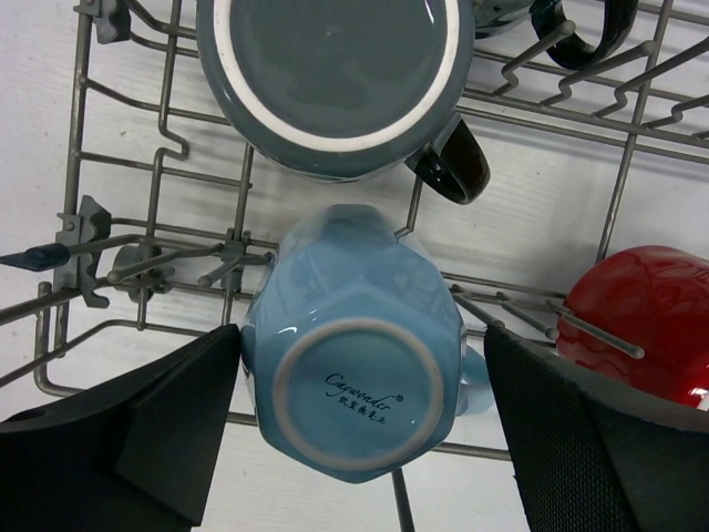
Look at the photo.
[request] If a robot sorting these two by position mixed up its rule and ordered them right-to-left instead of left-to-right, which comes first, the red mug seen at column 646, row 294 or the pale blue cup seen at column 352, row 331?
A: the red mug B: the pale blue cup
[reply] A
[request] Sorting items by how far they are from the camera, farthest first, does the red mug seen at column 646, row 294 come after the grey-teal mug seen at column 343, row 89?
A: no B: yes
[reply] A
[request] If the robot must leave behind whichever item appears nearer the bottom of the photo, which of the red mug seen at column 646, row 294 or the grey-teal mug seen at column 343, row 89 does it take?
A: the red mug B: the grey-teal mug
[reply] B
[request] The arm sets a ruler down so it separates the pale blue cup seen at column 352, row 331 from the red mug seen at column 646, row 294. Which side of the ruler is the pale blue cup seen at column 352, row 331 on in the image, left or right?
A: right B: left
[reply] B
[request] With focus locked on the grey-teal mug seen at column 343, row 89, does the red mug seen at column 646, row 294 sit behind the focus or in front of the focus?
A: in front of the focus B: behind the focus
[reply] B
